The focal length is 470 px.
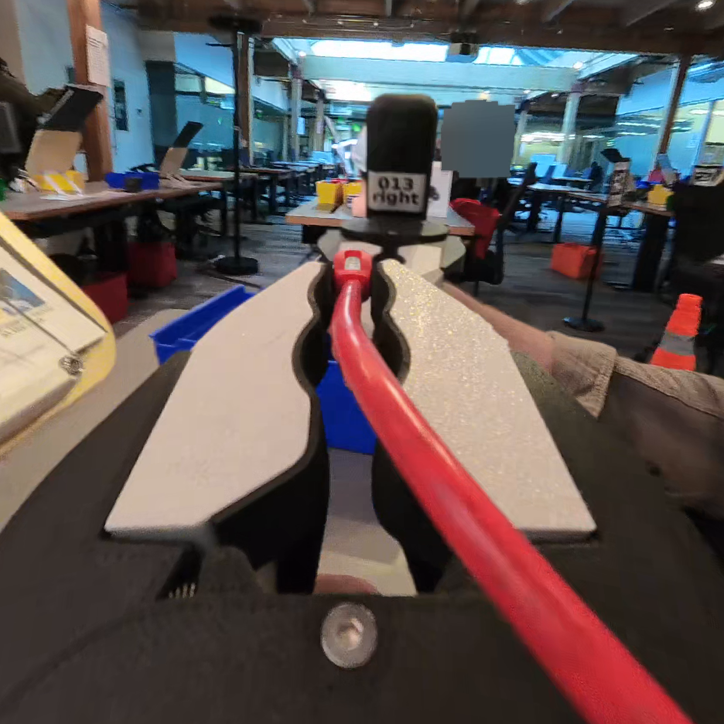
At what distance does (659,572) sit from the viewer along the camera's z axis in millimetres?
62

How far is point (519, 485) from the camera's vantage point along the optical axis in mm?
71

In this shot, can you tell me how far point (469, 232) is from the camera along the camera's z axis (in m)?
1.780

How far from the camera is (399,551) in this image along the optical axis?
1.264 ft

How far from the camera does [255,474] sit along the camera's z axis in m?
0.072

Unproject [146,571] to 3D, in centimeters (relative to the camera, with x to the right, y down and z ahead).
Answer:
(-2.7, 2.5, 6.1)

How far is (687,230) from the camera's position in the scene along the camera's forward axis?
2.429 m

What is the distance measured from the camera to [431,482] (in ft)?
0.216

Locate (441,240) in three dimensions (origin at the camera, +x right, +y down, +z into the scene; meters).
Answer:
(0.051, -0.080, 0.293)

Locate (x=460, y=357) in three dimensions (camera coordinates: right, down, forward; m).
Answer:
(0.019, -0.002, 0.093)

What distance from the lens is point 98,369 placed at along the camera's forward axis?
0.283 m

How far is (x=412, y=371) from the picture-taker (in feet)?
0.294
